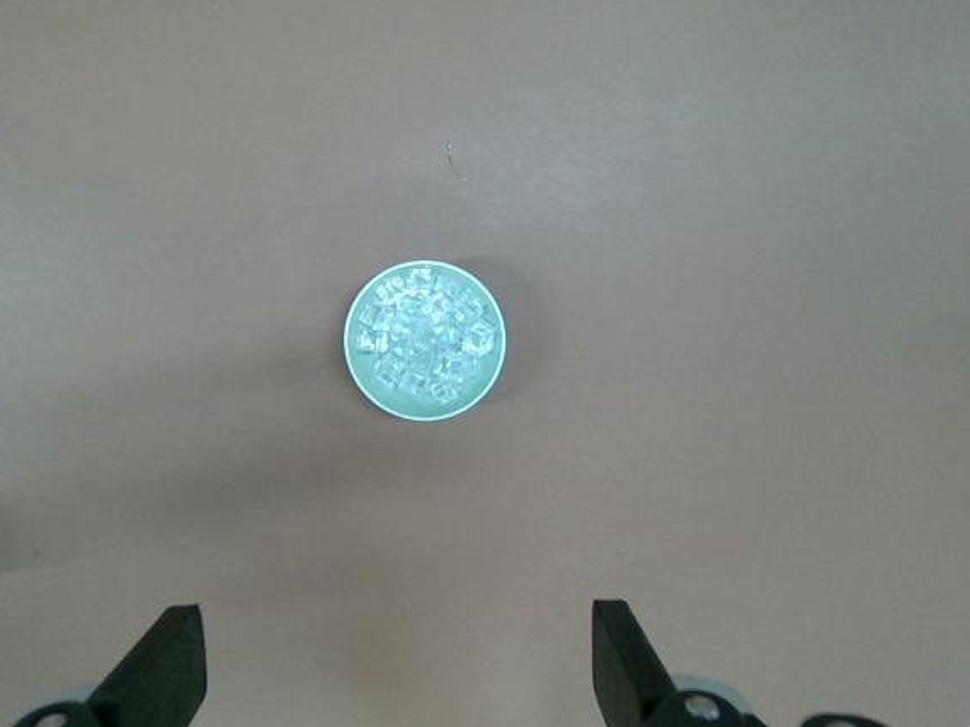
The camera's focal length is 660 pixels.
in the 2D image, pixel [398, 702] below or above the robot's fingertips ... below
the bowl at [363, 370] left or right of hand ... left
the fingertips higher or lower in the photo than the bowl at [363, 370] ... lower
